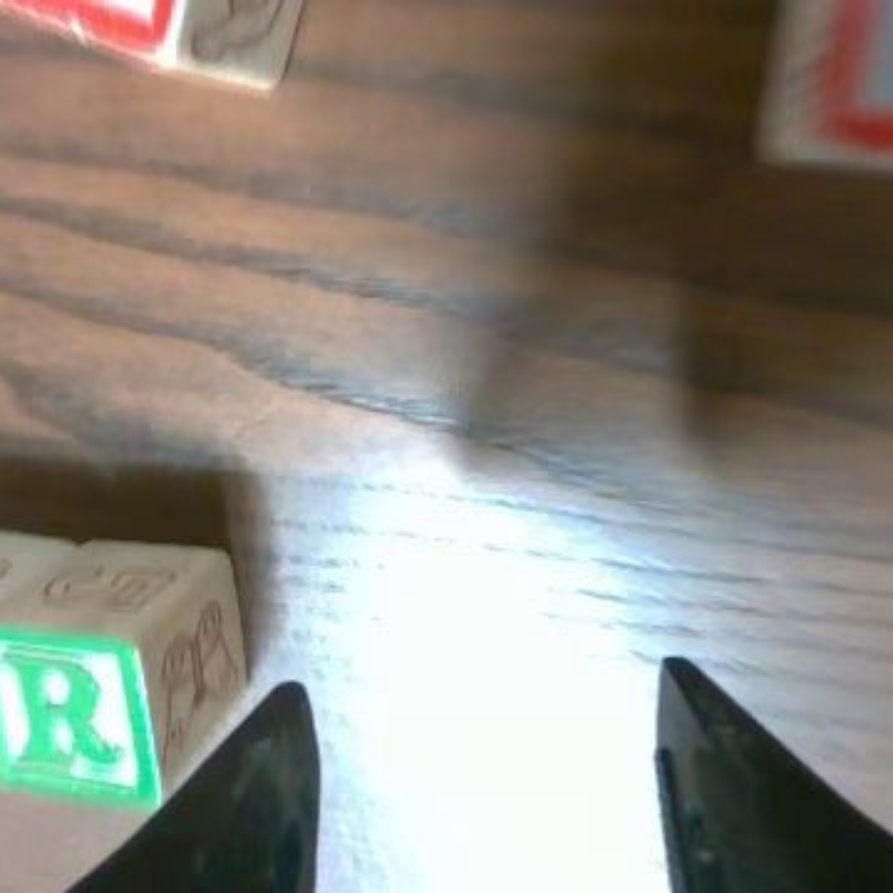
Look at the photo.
(1) For the next grasp on the block at (x=107, y=656), shift left or shift right?
Solution: Left
(2) remaining fingertip advance to the block at (x=107, y=656) (inches)?
Solution: 0.8 inches
